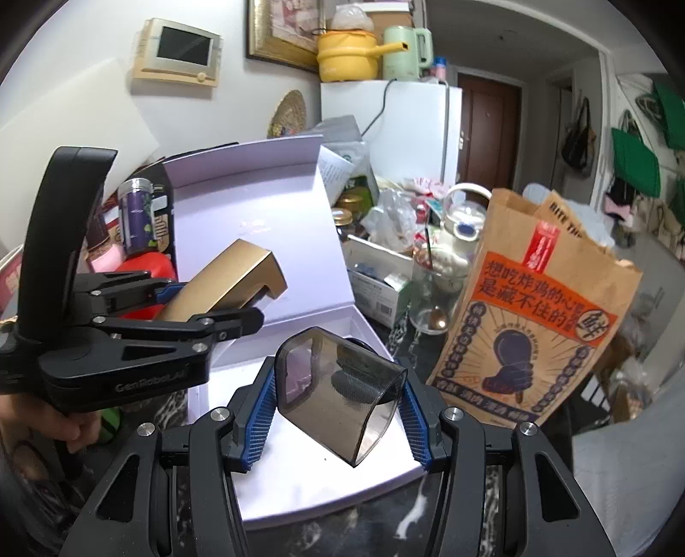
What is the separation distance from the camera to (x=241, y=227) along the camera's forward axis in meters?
0.325

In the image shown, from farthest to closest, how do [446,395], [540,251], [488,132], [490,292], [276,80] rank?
[488,132], [276,80], [446,395], [490,292], [540,251]

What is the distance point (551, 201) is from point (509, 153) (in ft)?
12.179

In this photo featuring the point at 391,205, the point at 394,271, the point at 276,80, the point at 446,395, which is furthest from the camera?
the point at 276,80

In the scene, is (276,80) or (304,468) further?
(276,80)

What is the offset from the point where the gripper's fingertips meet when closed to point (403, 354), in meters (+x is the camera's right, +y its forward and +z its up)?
(0.090, 0.221, -0.048)

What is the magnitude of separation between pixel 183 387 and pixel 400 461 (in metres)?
0.225

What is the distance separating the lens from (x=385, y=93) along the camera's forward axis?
0.696 meters

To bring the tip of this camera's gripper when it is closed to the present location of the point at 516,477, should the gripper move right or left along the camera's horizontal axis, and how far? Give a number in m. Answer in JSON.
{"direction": "right", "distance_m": 0.049}

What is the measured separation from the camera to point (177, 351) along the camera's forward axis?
9.7cm

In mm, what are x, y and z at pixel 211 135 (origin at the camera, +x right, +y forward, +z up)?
(-307, 506, 383)

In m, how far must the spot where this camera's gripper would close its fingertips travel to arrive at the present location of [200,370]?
0.068

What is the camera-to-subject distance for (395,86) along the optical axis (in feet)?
2.207

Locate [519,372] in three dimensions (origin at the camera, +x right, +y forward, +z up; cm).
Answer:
(17.1, 19.7, -7.5)

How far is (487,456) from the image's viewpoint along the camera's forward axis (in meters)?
0.060

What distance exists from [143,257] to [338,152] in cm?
41.4

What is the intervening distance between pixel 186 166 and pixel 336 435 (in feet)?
1.178

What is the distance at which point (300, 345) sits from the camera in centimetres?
10.5

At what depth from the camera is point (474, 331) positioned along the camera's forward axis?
0.691ft

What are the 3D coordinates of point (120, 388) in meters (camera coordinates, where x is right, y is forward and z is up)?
(-0.085, 0.072, -0.038)

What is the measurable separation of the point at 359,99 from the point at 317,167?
0.616 m

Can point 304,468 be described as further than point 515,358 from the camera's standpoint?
Yes

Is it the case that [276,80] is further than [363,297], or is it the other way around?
[276,80]

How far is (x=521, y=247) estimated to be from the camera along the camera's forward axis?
0.153 metres

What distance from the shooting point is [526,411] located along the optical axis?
205 millimetres

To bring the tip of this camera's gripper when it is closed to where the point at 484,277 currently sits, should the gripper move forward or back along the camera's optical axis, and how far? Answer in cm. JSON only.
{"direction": "forward", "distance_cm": 5.2}

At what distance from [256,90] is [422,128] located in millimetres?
550
